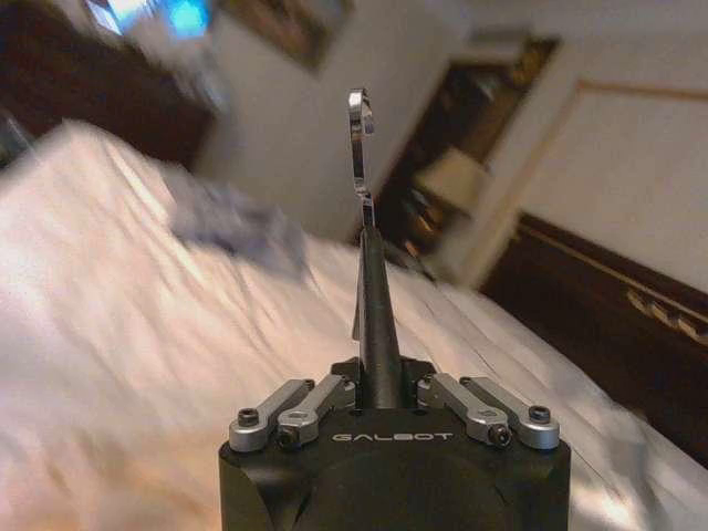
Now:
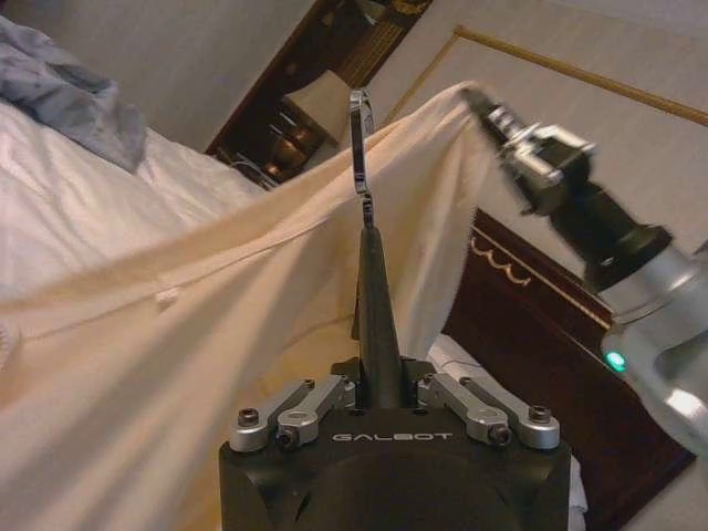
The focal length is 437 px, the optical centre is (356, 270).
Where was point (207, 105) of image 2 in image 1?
[346, 198]
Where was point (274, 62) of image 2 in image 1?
[401, 149]
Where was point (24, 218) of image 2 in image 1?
[240, 344]
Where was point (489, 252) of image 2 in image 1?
[654, 308]
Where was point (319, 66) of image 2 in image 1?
[443, 145]
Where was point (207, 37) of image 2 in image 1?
[341, 141]
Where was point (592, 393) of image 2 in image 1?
out of view
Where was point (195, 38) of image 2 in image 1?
[332, 144]
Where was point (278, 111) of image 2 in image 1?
[409, 188]
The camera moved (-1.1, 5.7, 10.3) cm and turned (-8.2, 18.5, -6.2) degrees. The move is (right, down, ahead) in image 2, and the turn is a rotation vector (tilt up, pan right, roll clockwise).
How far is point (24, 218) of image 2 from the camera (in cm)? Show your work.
Same point in image 1: (240, 344)
Lens distortion: small
With the camera's turn undone = (240, 344) rotated by (8.2, -18.5, 6.2) degrees = (66, 264)
Parallax in y = 264 − 218 = 46 px
Pixels from centre = 264 − 270 = -6 px
Depth = (focal length × move down − pixels from centre × move ahead) ÷ parallax = (437 × 5.7 − (-6) × 10.3) ÷ 46 = (2490.9 − (-61.8)) ÷ 46 = 2552.7 ÷ 46 = 55.5 cm
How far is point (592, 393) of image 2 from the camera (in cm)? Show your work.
Same point in image 1: out of view, so can't triangulate
Depth ≈ 159.9 cm
